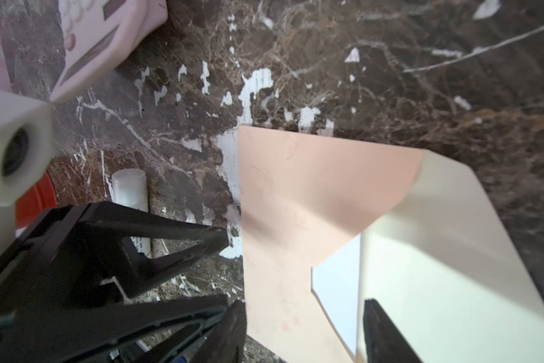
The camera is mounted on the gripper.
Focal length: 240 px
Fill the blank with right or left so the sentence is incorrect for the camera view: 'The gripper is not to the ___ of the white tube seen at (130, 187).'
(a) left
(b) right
(b)
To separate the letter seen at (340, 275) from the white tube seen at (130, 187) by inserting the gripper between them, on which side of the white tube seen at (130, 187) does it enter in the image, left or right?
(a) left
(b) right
(b)
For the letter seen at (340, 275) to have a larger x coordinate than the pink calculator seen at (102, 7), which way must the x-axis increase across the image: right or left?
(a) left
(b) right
(b)
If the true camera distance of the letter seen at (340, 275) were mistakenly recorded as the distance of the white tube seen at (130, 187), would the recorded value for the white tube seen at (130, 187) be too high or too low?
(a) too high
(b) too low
(b)
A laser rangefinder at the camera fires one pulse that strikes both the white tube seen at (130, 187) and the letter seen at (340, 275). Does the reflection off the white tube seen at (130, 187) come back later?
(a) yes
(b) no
(a)
